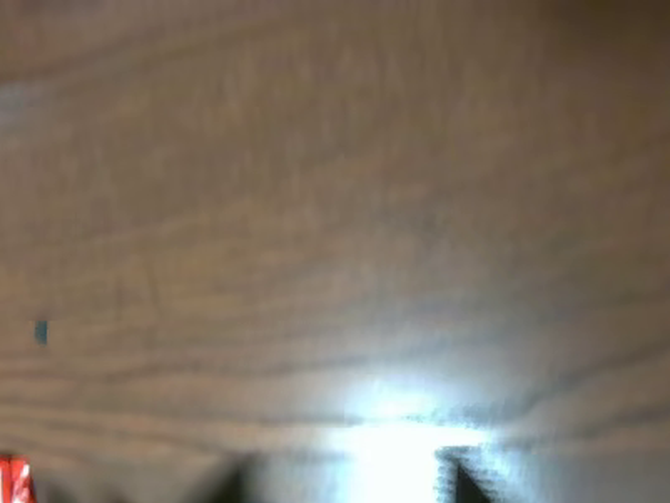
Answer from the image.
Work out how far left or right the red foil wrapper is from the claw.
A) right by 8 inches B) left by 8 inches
B) left by 8 inches
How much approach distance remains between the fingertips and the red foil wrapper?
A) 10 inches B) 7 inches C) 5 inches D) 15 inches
B) 7 inches
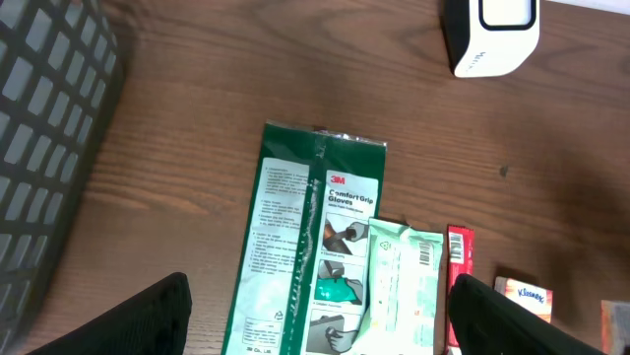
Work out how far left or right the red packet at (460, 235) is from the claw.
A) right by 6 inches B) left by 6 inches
A) right by 6 inches
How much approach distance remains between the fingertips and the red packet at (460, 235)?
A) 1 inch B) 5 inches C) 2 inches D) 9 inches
D) 9 inches
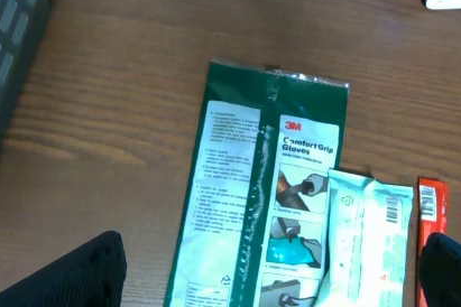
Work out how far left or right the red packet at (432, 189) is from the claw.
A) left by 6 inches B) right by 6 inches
B) right by 6 inches
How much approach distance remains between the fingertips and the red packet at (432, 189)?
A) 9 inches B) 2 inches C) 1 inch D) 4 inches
A) 9 inches
